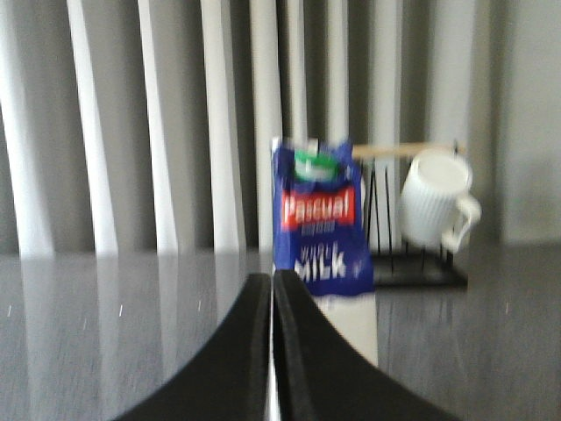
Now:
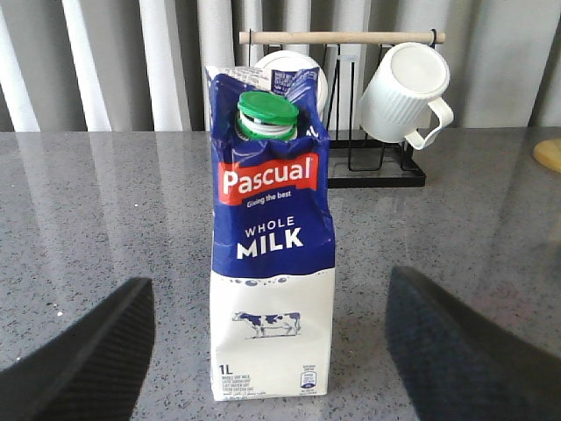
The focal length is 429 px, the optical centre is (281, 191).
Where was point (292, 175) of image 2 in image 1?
[335, 207]
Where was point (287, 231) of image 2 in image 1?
[334, 254]
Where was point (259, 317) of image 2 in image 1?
hidden
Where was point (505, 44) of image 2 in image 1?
[527, 163]
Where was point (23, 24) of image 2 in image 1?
[117, 162]
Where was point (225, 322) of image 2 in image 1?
hidden
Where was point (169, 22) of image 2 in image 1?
[232, 156]
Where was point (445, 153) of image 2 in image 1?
[487, 259]
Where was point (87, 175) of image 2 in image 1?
[156, 279]
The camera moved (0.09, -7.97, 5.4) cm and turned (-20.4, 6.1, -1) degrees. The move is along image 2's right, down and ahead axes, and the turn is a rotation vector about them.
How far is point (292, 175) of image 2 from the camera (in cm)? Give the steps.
Match in image 1: (335, 207)
Lens distortion: small
Without the rotation = (335, 207) rotated by (20.4, -6.1, 1) degrees = (291, 50)
Disparity in y = 50 - 175 = -125 px
Pixels from centre = 50 - 191 = -141 px
Depth = (focal length * move down - pixels from centre * move ahead) / disparity = (429 * (-7.97) - (-141) * 5.4) / (-125) = (-3419.13 - (-761.4)) / (-125) = -2657.73 / (-125) = 21.3 cm
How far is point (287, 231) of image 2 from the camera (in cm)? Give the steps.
Match in image 1: (334, 254)
Lens distortion: small
Without the rotation = (334, 254) rotated by (20.4, -6.1, 1) degrees = (288, 100)
Disparity in y = 100 - 231 = -131 px
Pixels from centre = 100 - 191 = -91 px
Depth = (focal length * move down - pixels from centre * move ahead) / disparity = (429 * (-7.97) - (-91) * 5.4) / (-131) = (-3419.13 - (-491.4)) / (-131) = -2927.73 / (-131) = 22.3 cm
